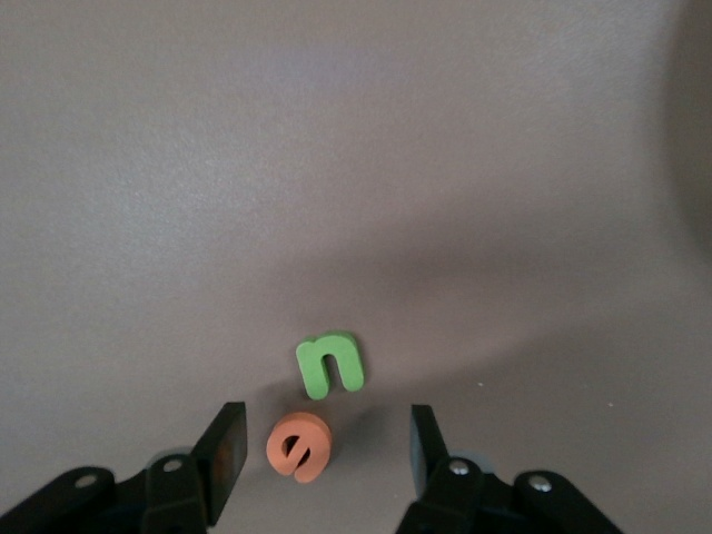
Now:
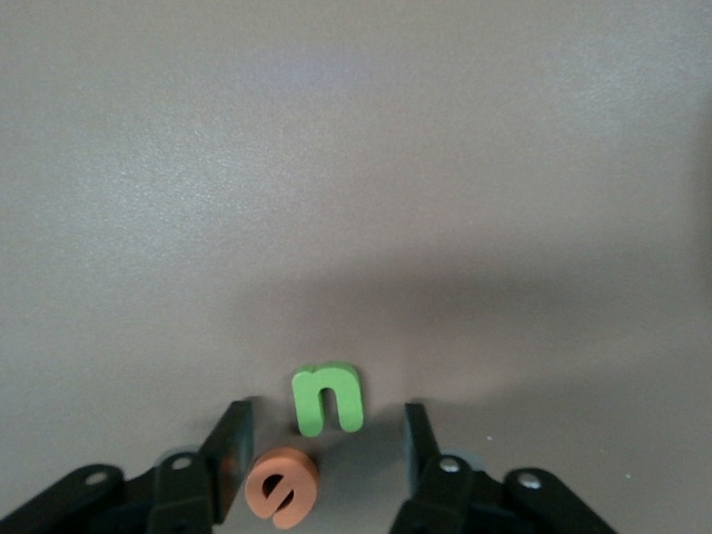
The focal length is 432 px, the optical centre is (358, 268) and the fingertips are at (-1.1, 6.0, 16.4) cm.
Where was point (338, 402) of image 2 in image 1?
[340, 366]
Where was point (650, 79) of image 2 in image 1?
[593, 38]
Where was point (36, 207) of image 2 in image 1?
[50, 223]
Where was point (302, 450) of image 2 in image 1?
[312, 411]
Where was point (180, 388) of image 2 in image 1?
[198, 370]
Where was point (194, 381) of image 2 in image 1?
[209, 362]
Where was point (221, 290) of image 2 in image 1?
[224, 278]
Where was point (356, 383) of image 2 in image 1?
[354, 347]
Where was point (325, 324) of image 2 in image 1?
[320, 298]
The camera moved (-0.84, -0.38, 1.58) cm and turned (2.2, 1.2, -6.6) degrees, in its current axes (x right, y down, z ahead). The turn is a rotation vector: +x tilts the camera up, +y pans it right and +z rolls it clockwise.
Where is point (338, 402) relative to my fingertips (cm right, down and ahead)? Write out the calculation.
In image 1: (340, 366)
Lens distortion: small
With the camera's turn undone = (340, 366) rotated by (-2.2, -1.2, 6.6) degrees = (319, 380)
Shift in y = 380 - 402 = -22 px
Pixels from centre = 380 - 268 = 112 px
Depth = (focal length · move down - pixels from centre · move ahead) / shift = (432 · (-0.38) - 112 · 1.58) / (-22) = (-164.16 - 176.96) / (-22) = -341.12 / (-22) = 15.5 cm
Right of the camera = (x - centre x) · depth / focal length = (338 - 358) · 15.5 / 432 = -0.7 cm
Down from the camera = (y - centre y) · depth / focal length = (402 - 268) · 15.5 / 432 = 4.8 cm
From the fingertips = (right, down, depth) - fingertips = (-0.7, 4.8, 15.5) - (-1.1, 6.0, 16.4) = (0.4, -1.2, -0.9) cm
If I closed now, would that point be between the fingertips? maybe
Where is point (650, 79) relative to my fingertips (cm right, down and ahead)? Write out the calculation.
In image 1: (593, 38)
Lens distortion: small
With the camera's turn undone = (593, 38) rotated by (-2.2, -1.2, 6.6) degrees = (600, 88)
Shift in x = 600 - 650 = -50 px
Pixels from centre = 600 - 358 = 242 px
Depth = (focal length · move right - pixels from centre · move ahead) / shift = (432 · (-0.84) - 242 · 1.58) / (-50) = (-362.88 - 382.36) / (-50) = -745.24 / (-50) = 14.9 cm
Right of the camera ≈ 10.2 cm
Down from the camera ≈ -6.6 cm
From the fingertips = (right, down, depth) - fingertips = (10.2, -6.6, 14.9) - (-1.1, 6.0, 16.4) = (11.3, -12.6, -1.5) cm
If I closed now, would that point be between the fingertips? no
